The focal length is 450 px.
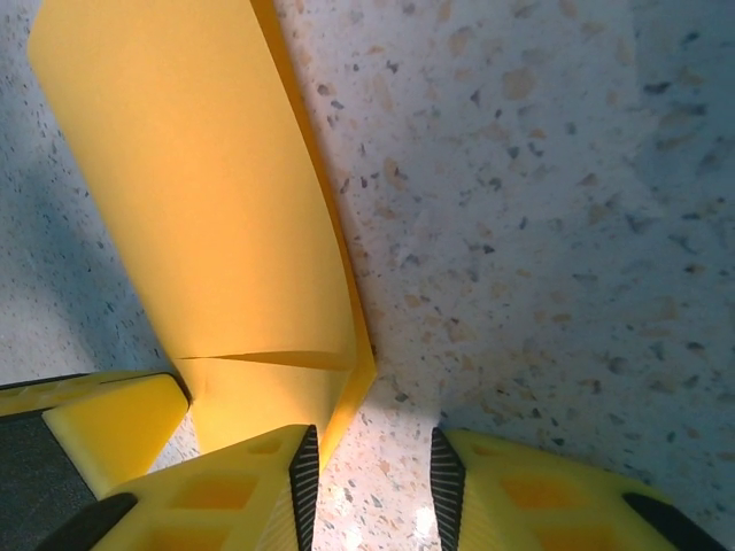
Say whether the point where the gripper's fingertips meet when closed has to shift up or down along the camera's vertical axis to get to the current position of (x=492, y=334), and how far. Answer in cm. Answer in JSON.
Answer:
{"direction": "up", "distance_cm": 2.5}

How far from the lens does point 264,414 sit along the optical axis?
0.414 feet

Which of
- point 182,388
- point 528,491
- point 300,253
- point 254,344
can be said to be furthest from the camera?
point 182,388

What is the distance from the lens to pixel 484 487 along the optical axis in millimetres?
64

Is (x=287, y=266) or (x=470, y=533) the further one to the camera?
(x=287, y=266)

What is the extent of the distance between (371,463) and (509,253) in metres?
0.065

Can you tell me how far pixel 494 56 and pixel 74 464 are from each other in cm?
13.7

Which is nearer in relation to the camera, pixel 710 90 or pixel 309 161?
pixel 710 90

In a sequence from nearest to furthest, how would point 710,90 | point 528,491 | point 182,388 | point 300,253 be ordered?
1. point 710,90
2. point 528,491
3. point 300,253
4. point 182,388

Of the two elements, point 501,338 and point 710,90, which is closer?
point 710,90

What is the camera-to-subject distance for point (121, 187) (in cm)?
12.9

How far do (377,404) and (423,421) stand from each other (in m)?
0.011

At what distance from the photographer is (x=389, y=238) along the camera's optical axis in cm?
8.2

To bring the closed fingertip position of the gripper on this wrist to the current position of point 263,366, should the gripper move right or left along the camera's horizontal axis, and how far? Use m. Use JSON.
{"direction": "left", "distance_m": 0.029}

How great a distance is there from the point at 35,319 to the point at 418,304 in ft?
0.783

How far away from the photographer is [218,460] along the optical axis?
73 millimetres

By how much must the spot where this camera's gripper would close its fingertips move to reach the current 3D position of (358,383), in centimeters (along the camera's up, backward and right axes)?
(1.2, -0.6, -0.4)

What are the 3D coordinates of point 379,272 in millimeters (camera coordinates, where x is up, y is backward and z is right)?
(1, -86, 2)

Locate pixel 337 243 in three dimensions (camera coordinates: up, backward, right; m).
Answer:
(0.007, -0.088, -0.006)

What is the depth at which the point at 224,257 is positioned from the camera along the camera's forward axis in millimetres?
112

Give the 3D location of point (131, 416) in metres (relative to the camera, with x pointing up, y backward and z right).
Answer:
(-0.040, -0.132, -0.071)

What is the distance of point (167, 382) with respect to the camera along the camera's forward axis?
14.6 cm

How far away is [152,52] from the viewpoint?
99 millimetres

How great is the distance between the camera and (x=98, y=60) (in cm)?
11.1

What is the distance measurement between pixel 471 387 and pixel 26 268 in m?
0.224

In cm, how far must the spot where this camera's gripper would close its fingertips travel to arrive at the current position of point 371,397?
1.1

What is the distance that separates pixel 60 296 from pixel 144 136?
0.125 metres
